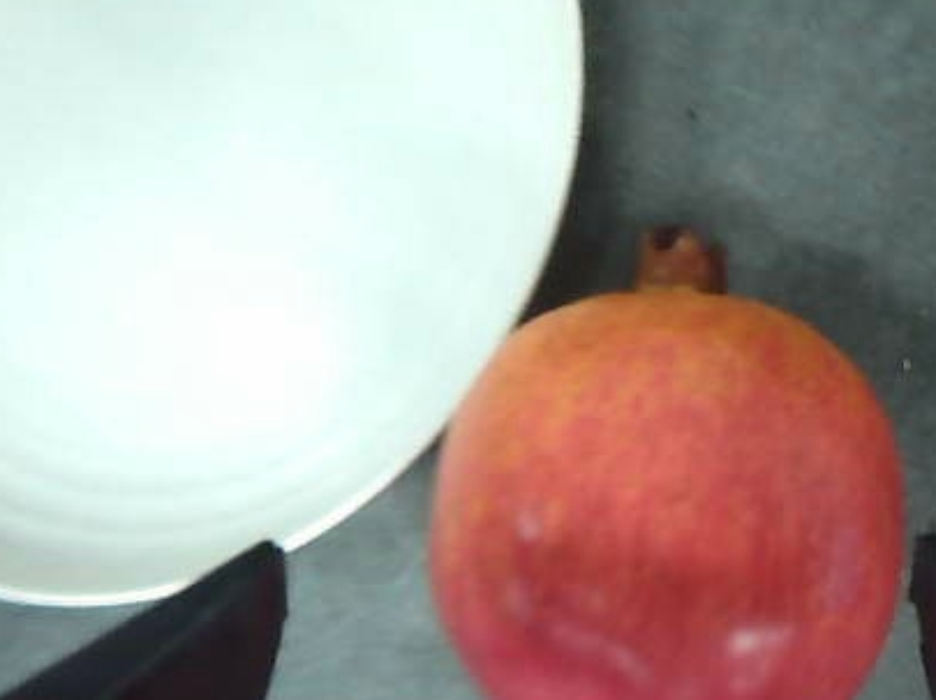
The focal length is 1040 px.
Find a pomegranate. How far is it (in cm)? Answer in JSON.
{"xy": [669, 516], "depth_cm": 13.7}
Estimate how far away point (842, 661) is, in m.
0.144
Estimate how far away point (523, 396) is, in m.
0.151
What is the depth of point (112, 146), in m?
0.235
